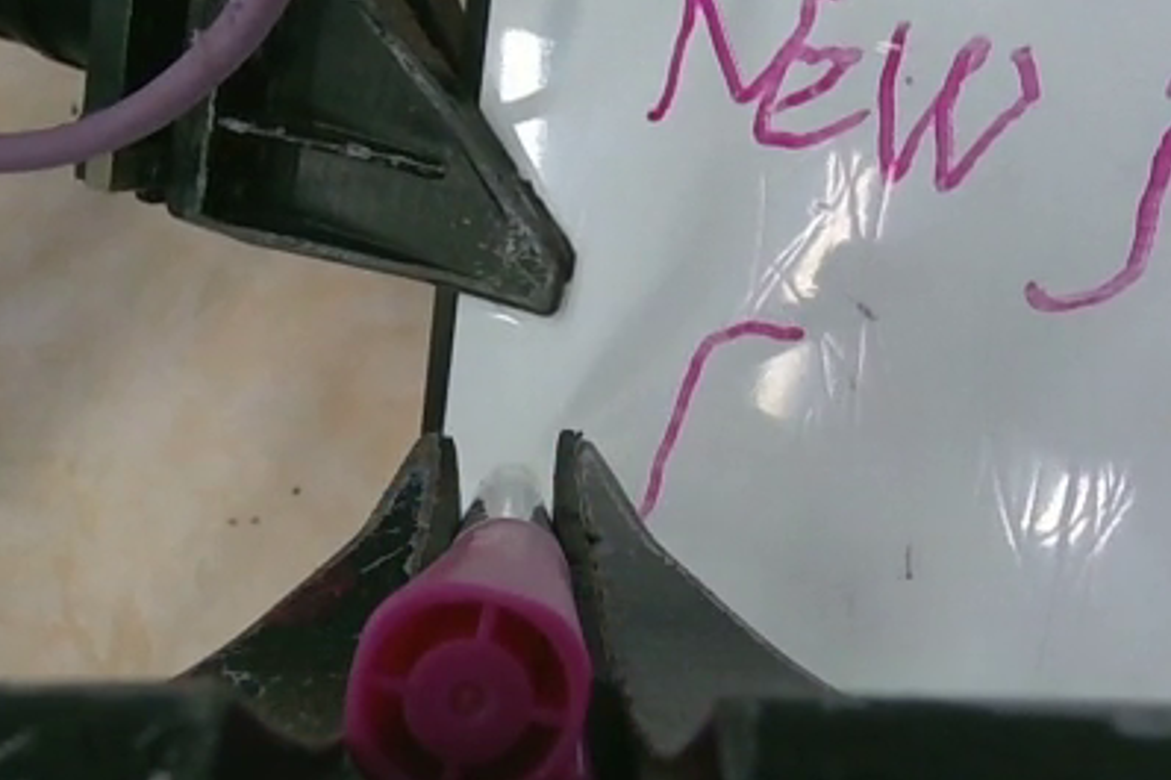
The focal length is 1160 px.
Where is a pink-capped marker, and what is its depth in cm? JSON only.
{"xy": [475, 696], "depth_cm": 7.1}
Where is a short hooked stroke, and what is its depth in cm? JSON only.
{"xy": [687, 392], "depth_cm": 23.0}
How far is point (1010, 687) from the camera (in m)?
0.21
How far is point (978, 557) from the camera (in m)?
0.21
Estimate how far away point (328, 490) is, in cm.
34.9
